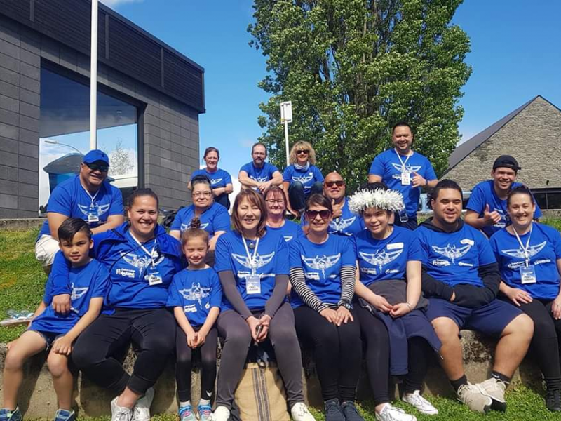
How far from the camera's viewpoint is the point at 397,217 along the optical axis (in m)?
5.42

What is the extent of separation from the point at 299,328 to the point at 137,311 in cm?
128

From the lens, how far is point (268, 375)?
12.3 feet

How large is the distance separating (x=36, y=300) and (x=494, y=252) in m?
5.22

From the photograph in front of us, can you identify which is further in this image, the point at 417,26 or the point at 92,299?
the point at 417,26

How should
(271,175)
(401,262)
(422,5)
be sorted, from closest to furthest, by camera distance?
(401,262) → (271,175) → (422,5)

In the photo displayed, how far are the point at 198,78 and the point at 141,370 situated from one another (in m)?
19.6

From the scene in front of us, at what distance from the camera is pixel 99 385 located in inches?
145

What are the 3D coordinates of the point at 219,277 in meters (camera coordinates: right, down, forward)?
(-0.49, 0.55, 4.00)

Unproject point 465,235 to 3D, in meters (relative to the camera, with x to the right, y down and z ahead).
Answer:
(1.59, 0.22, 4.25)

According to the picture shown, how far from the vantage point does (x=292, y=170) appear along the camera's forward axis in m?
7.08

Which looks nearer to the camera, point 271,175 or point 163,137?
point 271,175

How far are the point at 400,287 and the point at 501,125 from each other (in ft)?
92.6

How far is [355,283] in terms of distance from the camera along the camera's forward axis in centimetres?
407

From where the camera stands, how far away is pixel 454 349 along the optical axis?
3.80 m

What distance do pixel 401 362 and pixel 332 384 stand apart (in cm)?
55

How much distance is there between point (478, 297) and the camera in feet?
13.1

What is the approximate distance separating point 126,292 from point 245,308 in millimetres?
962

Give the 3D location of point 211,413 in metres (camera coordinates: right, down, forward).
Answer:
(-0.51, 1.49, 3.61)

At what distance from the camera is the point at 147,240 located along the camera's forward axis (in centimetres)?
413

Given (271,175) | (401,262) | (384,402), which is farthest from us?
(271,175)

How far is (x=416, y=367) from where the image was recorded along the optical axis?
12.4 feet

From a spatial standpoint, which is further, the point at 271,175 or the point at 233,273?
the point at 271,175
